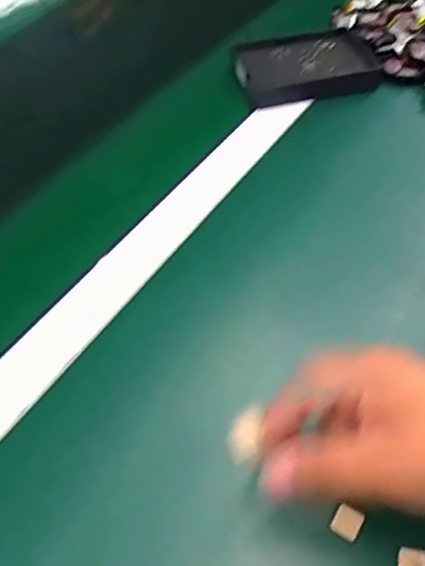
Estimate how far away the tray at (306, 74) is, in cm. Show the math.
Edge pixels: (236, 79), (377, 57)
True span ≈ 14.8 cm
Apparent span = √((377 − 236)² + (79 − 57)²) = 143 px
Focal length ≈ 580 px
Depth = focal length × true span / apparent span = 580 × 14.8 / 143 = 60.0 cm
